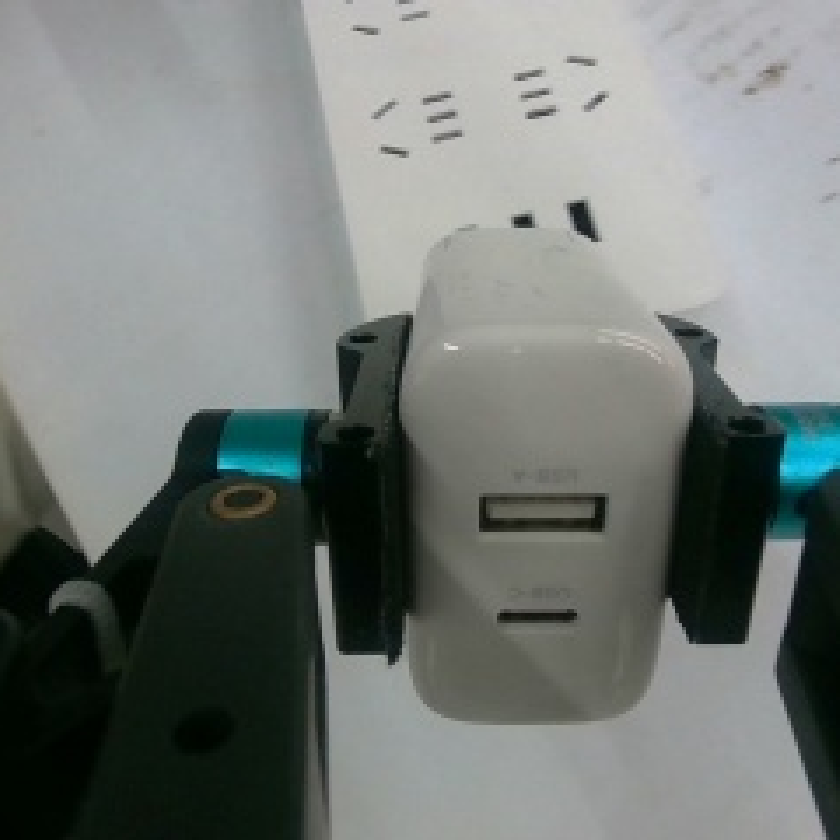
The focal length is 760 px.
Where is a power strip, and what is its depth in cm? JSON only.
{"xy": [498, 117], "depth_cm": 19.8}
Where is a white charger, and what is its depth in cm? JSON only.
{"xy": [547, 369], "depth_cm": 8.6}
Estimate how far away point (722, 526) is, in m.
0.09
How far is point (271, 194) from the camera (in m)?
0.23
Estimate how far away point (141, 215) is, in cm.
23.4
